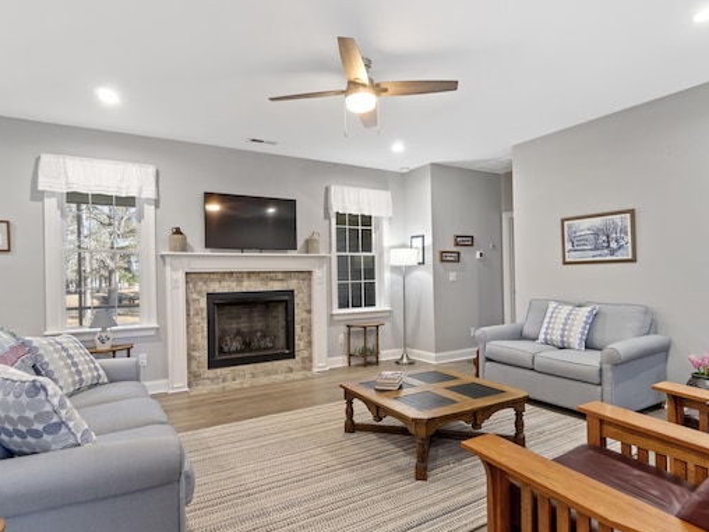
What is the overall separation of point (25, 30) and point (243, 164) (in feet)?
8.37

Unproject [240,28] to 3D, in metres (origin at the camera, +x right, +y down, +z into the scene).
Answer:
(-0.69, -1.43, 2.57)

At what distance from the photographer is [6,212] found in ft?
12.6

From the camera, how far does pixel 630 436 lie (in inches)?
68.5

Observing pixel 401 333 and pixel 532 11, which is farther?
pixel 401 333

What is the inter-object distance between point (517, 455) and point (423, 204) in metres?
4.71

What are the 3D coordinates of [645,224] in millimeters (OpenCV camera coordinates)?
(2637, -376, 3820)

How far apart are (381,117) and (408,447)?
2.91 metres

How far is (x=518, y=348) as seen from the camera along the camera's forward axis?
3.95 metres

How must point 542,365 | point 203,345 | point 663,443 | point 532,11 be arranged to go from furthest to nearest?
point 203,345, point 542,365, point 532,11, point 663,443

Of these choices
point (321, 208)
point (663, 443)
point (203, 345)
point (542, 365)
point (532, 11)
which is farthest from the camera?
point (321, 208)

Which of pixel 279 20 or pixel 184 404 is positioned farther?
pixel 184 404

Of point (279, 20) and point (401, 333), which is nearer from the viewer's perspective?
point (279, 20)

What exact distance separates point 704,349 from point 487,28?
121 inches

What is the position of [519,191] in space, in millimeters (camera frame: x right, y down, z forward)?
(1937, -862, 4943)

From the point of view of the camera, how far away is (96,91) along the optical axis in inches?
132

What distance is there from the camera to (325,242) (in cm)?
551

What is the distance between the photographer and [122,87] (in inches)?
130

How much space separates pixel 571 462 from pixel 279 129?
12.4 feet

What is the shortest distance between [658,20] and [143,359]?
16.4 ft

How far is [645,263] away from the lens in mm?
3818

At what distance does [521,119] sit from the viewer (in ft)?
13.6

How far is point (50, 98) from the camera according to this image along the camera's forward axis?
346 centimetres
